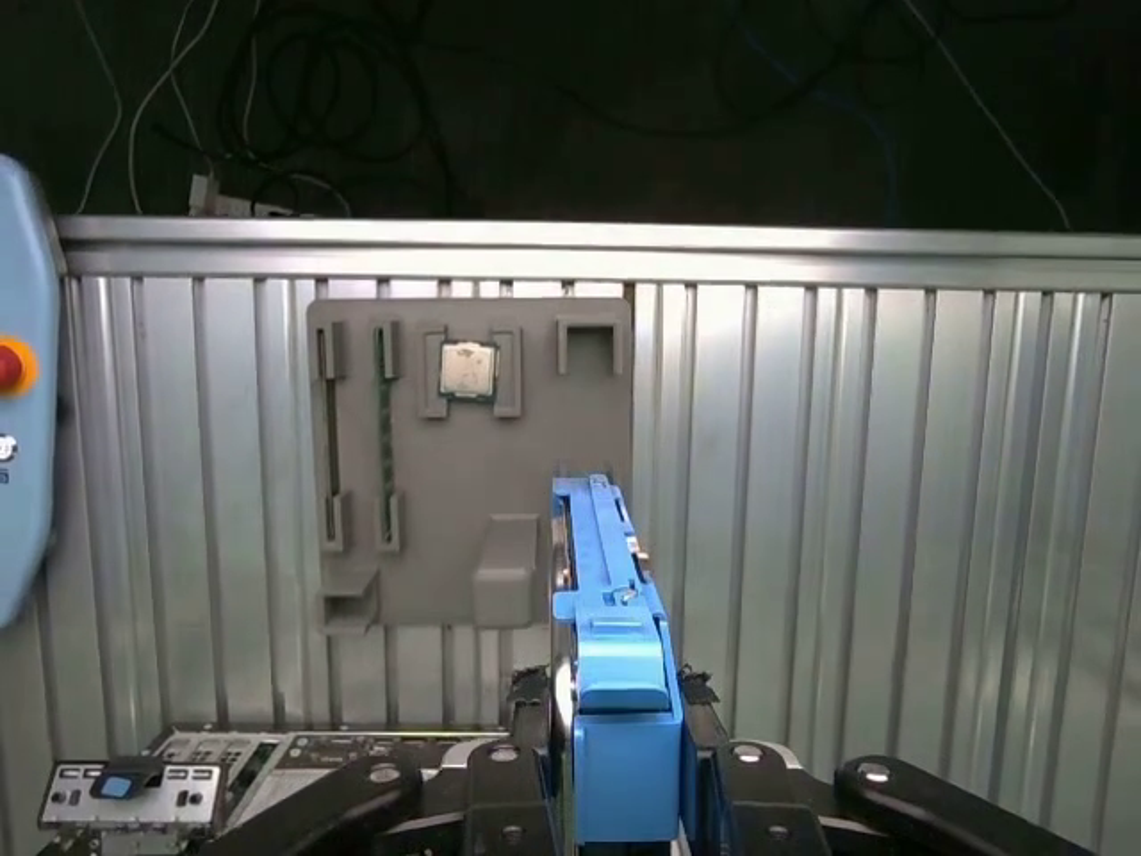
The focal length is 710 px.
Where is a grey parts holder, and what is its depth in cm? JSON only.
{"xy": [453, 405], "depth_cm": 45.3}
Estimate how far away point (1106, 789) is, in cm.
50.9
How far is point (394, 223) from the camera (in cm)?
44.5
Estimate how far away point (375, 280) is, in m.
0.450
